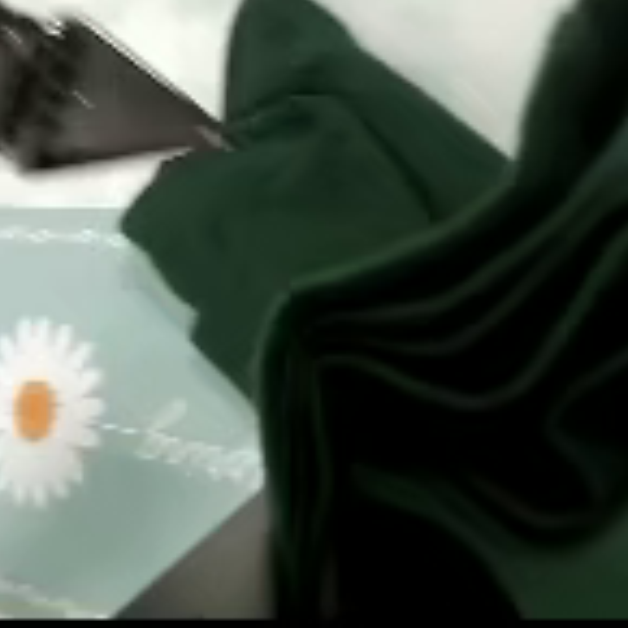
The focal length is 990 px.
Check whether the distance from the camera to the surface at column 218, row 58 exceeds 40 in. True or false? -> False
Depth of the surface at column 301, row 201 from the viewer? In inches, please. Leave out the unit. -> 20.3
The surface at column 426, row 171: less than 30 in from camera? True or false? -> True
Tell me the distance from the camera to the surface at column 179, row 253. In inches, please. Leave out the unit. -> 21.9
